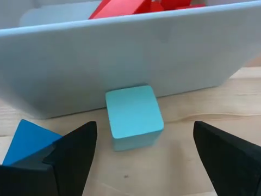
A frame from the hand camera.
Tell me the gap between the fingertips and the grey bin at <114, 60>. Reply in plain English.
Answer: The fingertips are 4.7 cm from the grey bin at <114, 60>.
